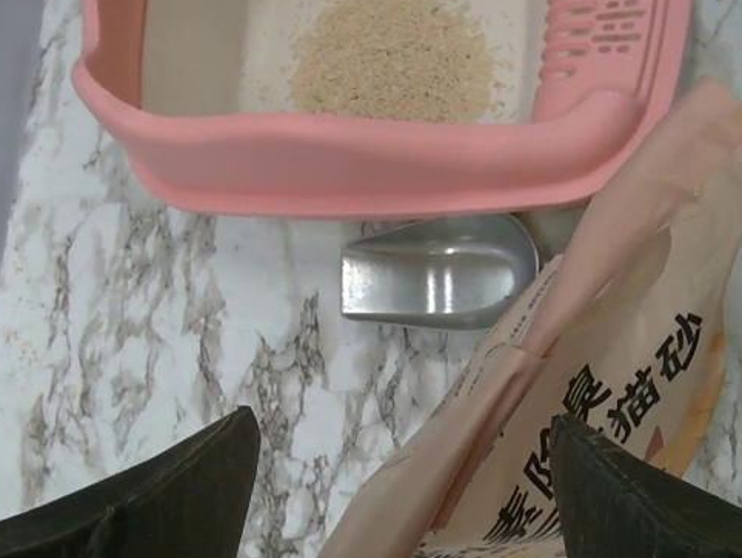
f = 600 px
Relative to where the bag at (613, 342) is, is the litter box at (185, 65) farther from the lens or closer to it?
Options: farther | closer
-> farther
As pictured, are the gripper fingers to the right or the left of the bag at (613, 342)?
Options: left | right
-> left
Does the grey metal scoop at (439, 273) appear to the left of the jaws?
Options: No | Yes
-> No
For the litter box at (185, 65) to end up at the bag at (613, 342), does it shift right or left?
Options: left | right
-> right
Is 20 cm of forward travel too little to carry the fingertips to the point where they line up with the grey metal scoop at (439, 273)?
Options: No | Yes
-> Yes
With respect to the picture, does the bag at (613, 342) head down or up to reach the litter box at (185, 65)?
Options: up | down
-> up
